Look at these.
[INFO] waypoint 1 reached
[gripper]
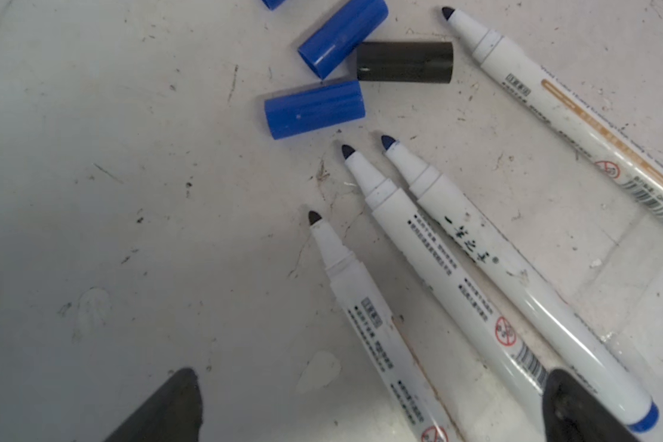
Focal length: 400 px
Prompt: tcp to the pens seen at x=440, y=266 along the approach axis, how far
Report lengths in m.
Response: 0.045

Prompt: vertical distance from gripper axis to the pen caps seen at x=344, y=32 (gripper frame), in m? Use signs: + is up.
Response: 0.062

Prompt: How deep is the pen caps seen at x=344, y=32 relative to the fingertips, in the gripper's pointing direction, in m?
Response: 0.087

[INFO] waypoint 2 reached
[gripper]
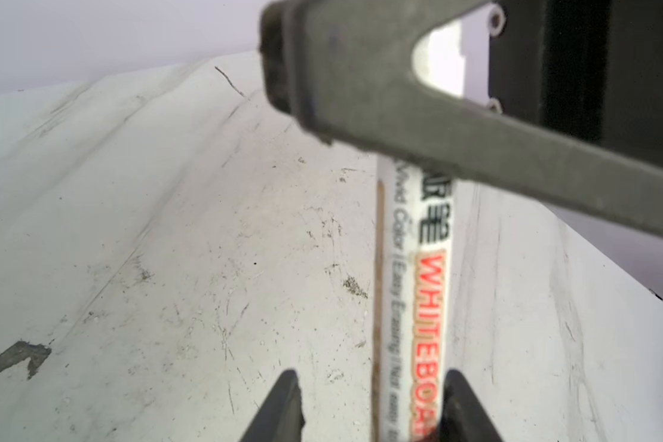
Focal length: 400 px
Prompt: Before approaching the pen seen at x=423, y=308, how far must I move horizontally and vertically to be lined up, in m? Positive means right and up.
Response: (0.009, 0.037)

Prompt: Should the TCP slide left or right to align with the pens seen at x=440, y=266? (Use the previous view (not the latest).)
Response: right

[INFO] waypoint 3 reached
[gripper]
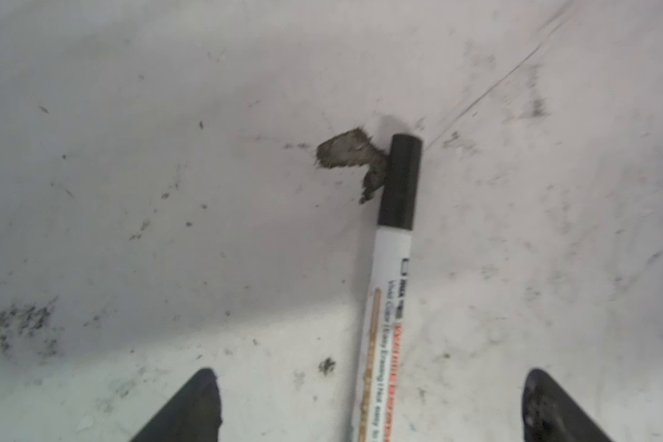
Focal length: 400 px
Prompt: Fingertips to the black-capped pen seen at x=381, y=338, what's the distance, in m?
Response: 0.060

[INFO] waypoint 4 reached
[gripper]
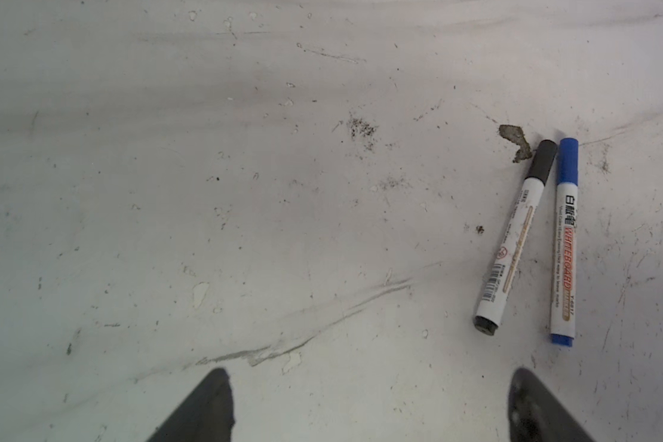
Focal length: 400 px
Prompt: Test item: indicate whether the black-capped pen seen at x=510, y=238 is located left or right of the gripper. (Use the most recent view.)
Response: right

